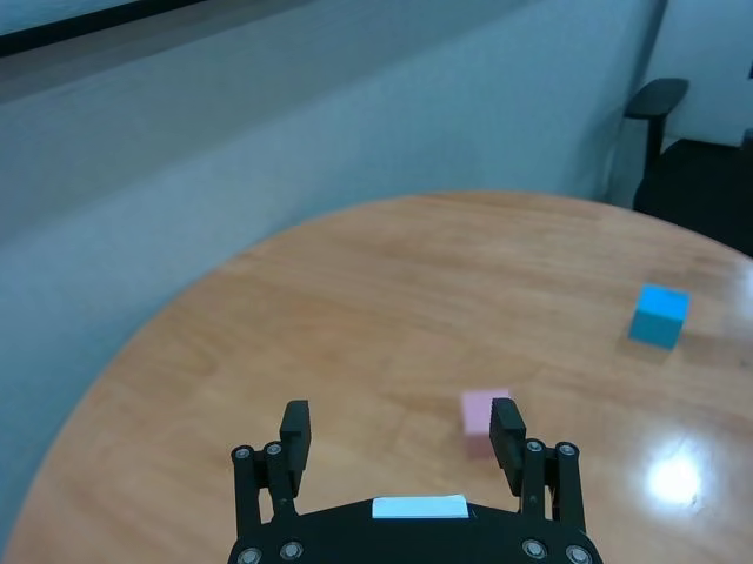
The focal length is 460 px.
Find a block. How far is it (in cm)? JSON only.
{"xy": [662, 308], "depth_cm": 32.1}
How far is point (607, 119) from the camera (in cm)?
116.1
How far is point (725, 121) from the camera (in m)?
1.103
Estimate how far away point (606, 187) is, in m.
1.352
